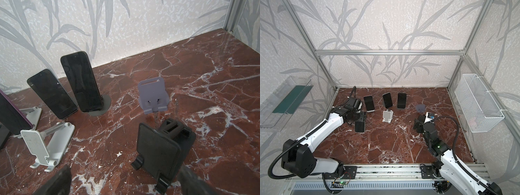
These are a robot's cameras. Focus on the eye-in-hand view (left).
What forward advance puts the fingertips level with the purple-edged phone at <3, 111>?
~25.0 cm.
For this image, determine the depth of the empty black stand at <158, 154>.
~18.0 cm.
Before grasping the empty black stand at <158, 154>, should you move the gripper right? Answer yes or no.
Yes.
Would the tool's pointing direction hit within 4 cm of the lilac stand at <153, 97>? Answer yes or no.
No.
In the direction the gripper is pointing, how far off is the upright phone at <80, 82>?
~23.0 cm.
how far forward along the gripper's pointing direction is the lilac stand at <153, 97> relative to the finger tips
~19.4 cm.
